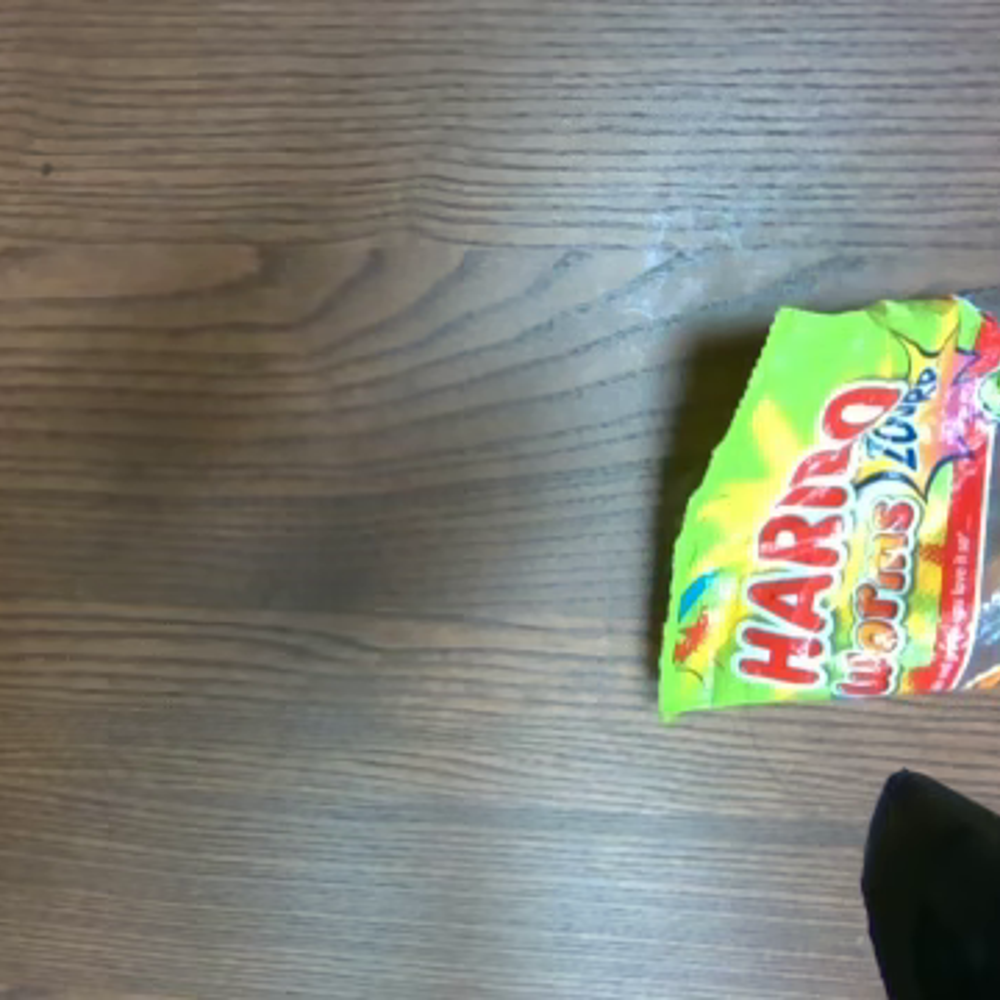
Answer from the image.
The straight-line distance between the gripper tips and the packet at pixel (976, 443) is 0.244 m.
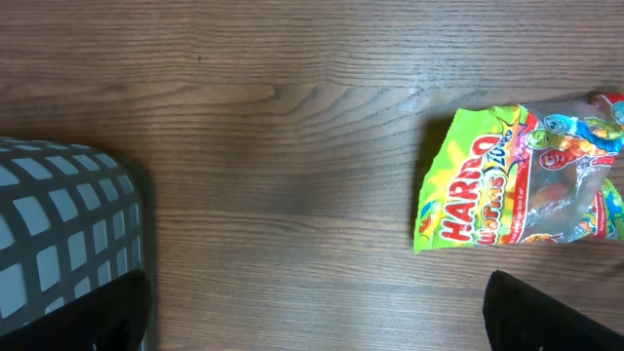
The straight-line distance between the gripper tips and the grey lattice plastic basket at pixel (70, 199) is 0.185 m.
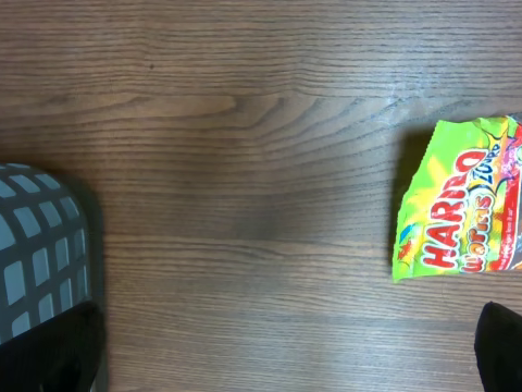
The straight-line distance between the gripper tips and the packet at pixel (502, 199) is 0.240 m.
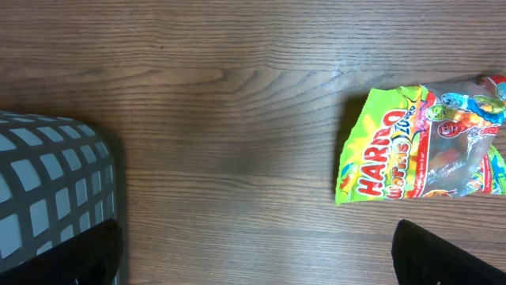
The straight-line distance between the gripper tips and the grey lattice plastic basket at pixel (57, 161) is 0.185 m.
